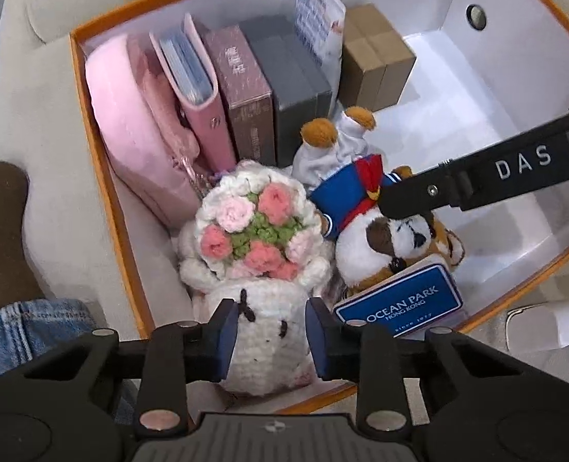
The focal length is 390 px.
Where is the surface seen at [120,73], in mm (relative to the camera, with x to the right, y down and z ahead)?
(-71, -67, 145)

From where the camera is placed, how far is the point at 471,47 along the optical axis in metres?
0.274

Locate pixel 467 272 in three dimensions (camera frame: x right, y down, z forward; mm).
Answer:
(123, 29, 236)

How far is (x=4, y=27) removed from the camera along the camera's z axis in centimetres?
34.5

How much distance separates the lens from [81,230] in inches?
9.64

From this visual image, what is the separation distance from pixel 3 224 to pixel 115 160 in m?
0.163

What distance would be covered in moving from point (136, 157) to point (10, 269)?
0.157 m

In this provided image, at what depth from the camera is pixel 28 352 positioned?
0.557 ft

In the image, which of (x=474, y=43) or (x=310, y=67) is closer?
(x=310, y=67)

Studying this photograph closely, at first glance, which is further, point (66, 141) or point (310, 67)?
point (66, 141)

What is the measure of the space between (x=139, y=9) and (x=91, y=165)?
13.4 cm

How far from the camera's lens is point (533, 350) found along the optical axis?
213mm

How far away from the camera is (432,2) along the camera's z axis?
26.3cm

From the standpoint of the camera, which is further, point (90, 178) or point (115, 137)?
point (90, 178)

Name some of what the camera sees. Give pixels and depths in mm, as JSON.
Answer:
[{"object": "orange-rimmed white cardboard box", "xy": [530, 41], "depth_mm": 212}]

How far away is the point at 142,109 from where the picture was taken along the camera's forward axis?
150 millimetres

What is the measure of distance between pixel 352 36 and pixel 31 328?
0.267 metres

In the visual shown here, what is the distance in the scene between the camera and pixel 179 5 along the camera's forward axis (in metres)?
0.178
